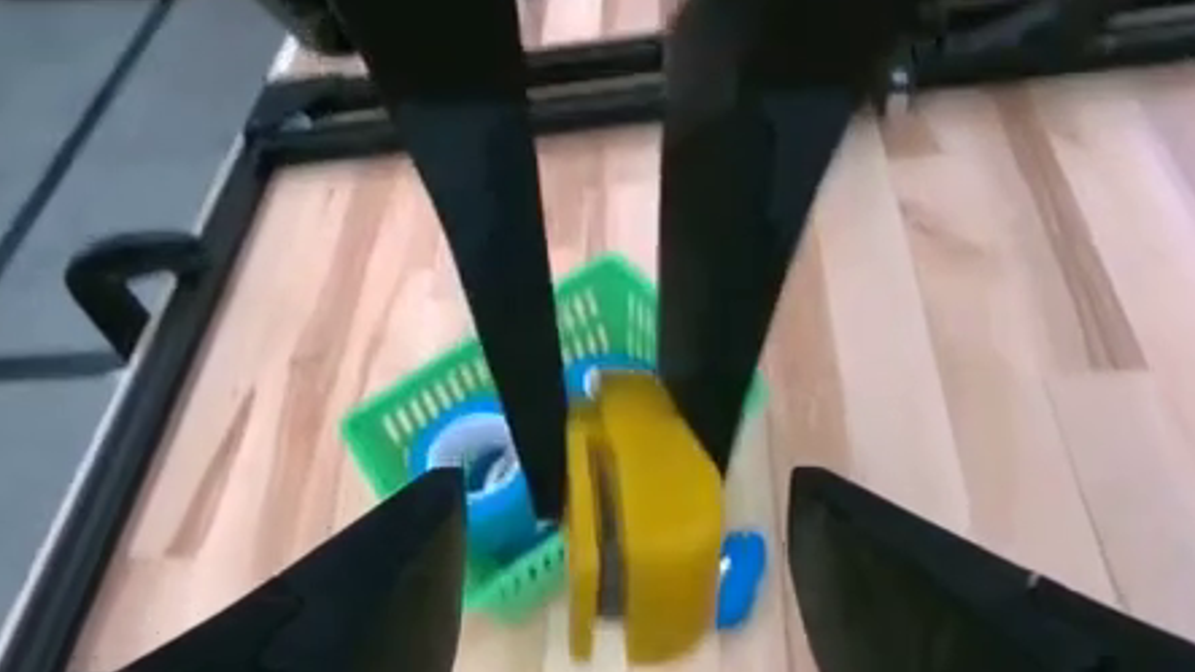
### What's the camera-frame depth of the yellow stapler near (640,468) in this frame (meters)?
Maybe 0.097 m.

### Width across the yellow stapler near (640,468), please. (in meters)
roughly 0.017 m

